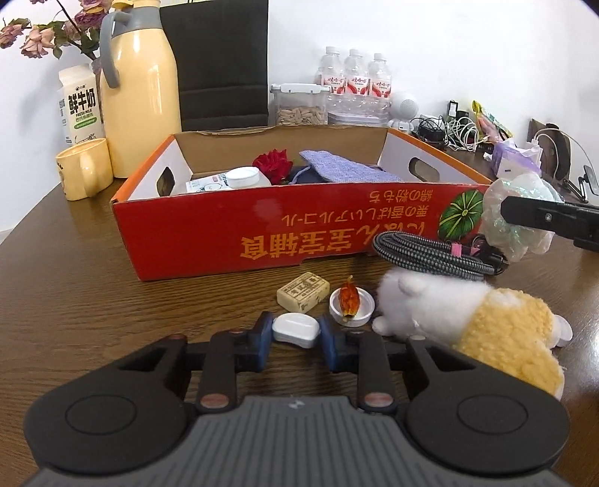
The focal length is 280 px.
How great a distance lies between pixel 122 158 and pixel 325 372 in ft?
1.419

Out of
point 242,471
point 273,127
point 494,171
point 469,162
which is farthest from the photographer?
point 469,162

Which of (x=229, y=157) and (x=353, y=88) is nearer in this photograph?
(x=229, y=157)

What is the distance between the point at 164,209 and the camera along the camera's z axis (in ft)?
0.546

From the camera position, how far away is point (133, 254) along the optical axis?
181 millimetres

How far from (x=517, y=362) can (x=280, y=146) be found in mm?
377

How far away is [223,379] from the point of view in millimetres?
70

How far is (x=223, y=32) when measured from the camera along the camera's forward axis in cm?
40.7

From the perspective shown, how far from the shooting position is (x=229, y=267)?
20.8 cm

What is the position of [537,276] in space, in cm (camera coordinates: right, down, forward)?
(25.7, 2.8, 21.7)

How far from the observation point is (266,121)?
0.527 metres

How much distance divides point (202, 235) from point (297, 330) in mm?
95

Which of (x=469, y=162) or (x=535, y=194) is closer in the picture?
(x=535, y=194)

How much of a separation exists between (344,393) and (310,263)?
114 mm

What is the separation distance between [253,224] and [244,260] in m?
0.032

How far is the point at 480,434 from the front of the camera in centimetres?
4.0

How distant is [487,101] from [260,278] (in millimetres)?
992

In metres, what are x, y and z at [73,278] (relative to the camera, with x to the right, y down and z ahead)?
(-0.209, 0.026, 0.198)

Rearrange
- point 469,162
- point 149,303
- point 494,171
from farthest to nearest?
point 469,162, point 494,171, point 149,303

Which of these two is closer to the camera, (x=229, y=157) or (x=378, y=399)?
(x=378, y=399)

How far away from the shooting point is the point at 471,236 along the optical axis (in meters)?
0.250

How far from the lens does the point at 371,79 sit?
584 millimetres

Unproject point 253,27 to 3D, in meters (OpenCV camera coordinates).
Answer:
(-0.085, -0.428, 0.409)
